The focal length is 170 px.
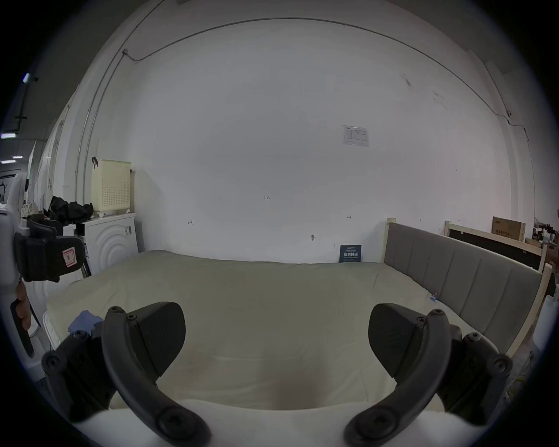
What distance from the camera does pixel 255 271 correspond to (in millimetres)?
1012

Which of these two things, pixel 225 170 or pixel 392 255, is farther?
pixel 225 170

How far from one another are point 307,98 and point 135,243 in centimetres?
195.1

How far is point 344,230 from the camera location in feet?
3.891

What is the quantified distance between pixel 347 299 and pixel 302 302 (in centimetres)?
21.2

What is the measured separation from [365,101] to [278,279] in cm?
153.3

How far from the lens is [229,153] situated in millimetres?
1142

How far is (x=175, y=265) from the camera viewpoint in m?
0.974

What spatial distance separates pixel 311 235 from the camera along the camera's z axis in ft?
3.945

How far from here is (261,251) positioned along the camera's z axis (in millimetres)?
1230

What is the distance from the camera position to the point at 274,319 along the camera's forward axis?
0.557 meters

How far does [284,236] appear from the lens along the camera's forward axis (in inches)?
47.64

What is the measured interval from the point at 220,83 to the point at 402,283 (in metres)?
1.982

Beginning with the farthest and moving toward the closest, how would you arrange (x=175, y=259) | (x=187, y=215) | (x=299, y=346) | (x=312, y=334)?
(x=187, y=215) > (x=175, y=259) > (x=312, y=334) > (x=299, y=346)

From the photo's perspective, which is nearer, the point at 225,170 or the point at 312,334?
the point at 312,334

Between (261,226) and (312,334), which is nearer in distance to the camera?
(312,334)

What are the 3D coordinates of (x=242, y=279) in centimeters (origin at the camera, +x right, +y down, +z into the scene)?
(-21.0, 31.5, 88.3)

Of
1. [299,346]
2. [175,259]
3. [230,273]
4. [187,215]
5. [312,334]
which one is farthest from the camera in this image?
[187,215]

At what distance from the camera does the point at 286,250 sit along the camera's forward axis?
1222 mm

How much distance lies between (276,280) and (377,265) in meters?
0.727

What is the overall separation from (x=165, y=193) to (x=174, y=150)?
378 mm

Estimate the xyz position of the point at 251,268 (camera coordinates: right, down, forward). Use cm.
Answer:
(-18.6, 29.3, 105.4)

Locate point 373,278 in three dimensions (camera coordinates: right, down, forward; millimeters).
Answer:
(556, 323, 846)
